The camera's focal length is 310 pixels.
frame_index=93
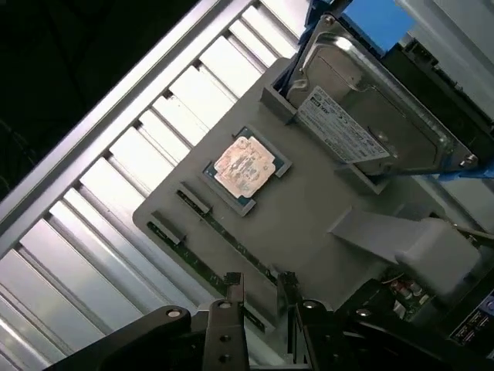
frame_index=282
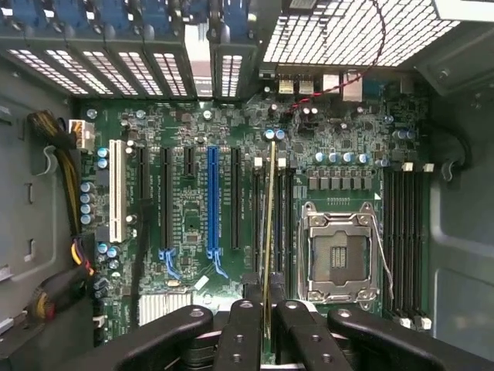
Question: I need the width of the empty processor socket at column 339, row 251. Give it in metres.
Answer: 0.077 metres

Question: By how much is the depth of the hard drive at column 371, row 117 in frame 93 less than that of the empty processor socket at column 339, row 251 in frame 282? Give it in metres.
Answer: 0.118 metres

